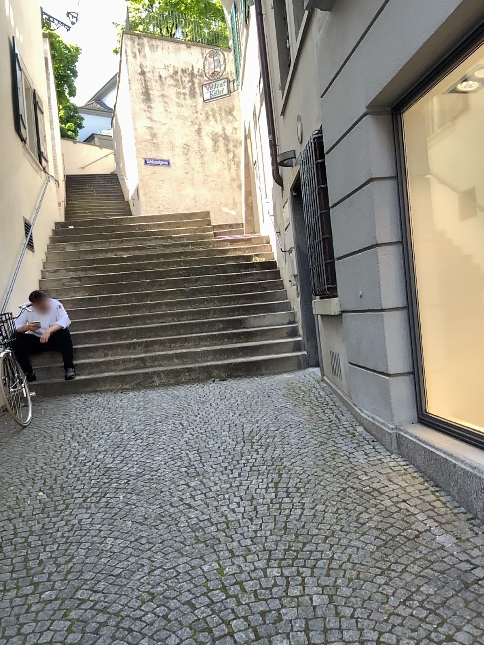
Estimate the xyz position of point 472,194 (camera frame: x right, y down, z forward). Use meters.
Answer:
(1.44, -0.80, 3.57)

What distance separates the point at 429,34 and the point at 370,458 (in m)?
2.31

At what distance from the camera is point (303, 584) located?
222cm

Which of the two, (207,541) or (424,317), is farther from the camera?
(424,317)

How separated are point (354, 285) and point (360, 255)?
9.2 inches

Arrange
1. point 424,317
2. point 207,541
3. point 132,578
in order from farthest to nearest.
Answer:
point 424,317, point 207,541, point 132,578

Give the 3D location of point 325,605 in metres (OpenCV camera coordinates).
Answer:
(0.30, 1.02, 2.07)

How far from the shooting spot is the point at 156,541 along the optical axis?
8.78 ft

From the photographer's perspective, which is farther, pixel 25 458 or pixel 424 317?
pixel 25 458

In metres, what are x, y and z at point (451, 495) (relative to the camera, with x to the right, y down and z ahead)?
(1.03, 0.85, 2.81)

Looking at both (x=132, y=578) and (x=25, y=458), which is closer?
(x=132, y=578)

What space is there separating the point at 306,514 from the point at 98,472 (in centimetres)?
154

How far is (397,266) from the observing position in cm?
350

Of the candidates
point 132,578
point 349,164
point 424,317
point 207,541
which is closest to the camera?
point 132,578

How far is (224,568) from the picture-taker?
238 centimetres

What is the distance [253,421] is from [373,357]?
1.26m

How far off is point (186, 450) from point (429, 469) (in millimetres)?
1686

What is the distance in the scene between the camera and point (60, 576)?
2.44 meters

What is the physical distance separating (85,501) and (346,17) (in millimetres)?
3374

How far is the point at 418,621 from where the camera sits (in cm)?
193

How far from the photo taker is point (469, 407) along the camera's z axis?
3.56 meters

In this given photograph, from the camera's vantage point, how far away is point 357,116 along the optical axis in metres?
3.56

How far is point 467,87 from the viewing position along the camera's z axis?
346cm
